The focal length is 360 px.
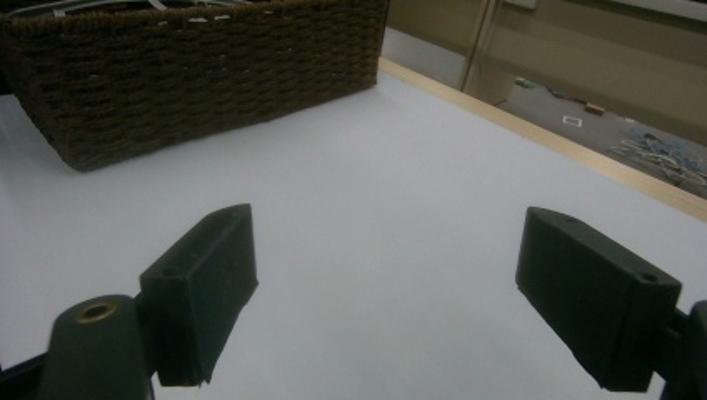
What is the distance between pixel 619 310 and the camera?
2.70 inches

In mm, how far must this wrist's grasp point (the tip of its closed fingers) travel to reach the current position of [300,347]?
135

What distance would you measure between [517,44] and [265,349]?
1.759 meters

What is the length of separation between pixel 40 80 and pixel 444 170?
34.7 cm

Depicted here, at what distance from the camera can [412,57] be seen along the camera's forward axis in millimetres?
2469

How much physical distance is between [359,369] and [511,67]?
1.760 meters

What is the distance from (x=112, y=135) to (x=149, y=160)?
0.118 ft

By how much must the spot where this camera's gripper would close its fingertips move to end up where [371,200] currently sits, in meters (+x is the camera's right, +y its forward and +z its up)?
(0.007, 0.211, 0.006)

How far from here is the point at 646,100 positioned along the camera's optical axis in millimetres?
1343

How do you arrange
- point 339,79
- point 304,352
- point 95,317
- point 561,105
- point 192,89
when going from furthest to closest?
point 561,105, point 339,79, point 192,89, point 304,352, point 95,317

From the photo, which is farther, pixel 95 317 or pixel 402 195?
pixel 402 195

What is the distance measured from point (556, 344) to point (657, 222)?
0.205 meters

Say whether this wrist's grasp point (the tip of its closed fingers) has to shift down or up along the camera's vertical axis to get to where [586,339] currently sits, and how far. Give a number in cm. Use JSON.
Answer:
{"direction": "down", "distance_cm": 2.3}

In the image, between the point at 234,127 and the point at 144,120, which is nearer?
the point at 144,120

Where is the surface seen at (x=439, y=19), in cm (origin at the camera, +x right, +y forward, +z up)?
(43.4, 180.6, 90.7)

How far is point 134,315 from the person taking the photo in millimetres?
60

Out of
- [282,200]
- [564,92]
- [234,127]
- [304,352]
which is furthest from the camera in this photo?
[564,92]

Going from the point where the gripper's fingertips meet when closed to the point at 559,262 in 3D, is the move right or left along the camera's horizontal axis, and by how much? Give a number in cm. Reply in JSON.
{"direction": "right", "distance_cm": 4.0}

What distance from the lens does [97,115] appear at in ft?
0.990

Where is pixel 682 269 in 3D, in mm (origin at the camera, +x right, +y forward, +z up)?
(269, 293, -56)

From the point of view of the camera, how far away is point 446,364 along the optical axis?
0.701ft

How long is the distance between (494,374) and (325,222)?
15.9cm

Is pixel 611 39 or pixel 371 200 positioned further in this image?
pixel 611 39

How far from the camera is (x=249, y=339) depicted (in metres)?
0.214

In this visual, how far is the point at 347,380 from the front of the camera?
201 mm

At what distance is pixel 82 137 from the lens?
303mm

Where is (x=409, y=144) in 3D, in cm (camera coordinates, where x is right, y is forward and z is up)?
(6.3, 40.5, 6.3)
